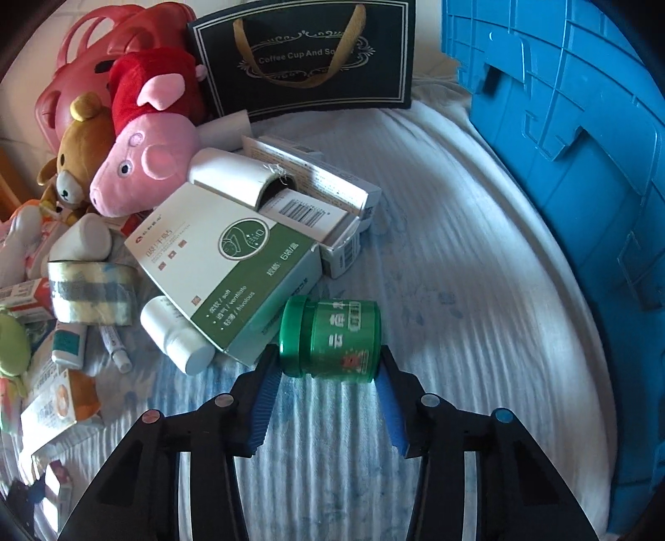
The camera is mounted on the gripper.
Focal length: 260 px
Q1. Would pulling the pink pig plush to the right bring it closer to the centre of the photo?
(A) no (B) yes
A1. B

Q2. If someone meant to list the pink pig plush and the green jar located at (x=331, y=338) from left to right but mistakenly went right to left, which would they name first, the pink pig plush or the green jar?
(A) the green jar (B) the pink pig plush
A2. A

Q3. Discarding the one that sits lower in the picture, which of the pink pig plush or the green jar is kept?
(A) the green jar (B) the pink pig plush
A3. B

